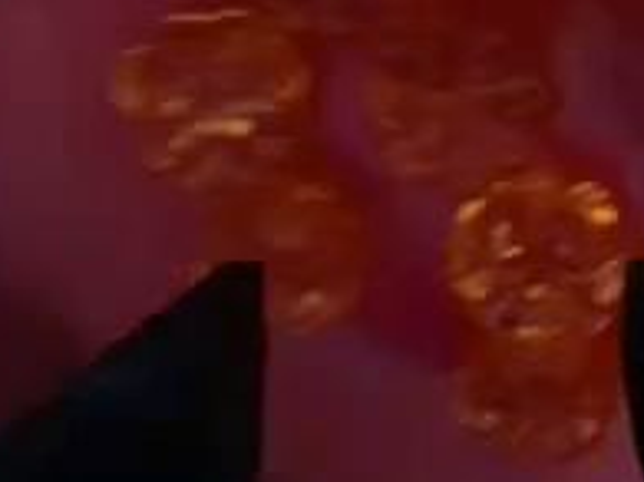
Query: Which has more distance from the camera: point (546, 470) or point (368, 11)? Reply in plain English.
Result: Point (546, 470), it's more distant.
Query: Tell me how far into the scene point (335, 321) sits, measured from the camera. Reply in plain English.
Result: It's about 5.9 inches away.
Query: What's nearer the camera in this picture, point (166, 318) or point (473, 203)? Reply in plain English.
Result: The nearer one is point (166, 318).
